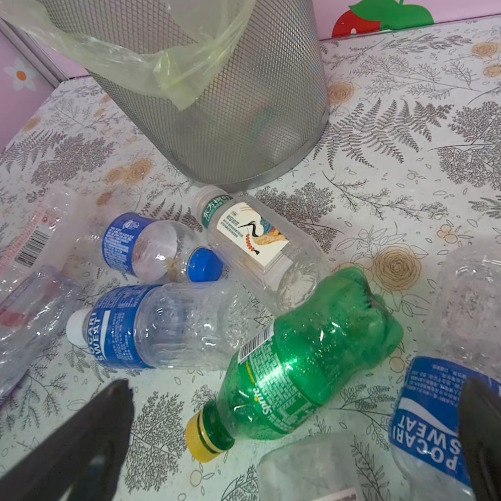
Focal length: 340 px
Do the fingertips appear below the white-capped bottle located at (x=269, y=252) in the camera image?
Yes.
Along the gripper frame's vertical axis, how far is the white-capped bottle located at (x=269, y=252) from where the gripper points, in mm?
The up/down move of the end effector in its own frame that lines it up with the white-capped bottle located at (x=269, y=252) is 49 millimetres down.
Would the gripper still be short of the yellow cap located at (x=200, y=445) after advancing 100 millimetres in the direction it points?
No.
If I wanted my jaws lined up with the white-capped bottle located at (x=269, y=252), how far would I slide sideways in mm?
Something like 16 millimetres to the left.
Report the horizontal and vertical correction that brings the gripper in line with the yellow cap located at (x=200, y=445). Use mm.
The offset is 62 millimetres to the left and 146 millimetres down.
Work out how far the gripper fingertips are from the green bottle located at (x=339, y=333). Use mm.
113 millimetres in a straight line.
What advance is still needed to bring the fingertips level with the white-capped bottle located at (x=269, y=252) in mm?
About 144 millimetres.
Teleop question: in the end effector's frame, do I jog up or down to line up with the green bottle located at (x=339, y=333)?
In the end effector's frame, the vertical direction toward the green bottle located at (x=339, y=333) is down.
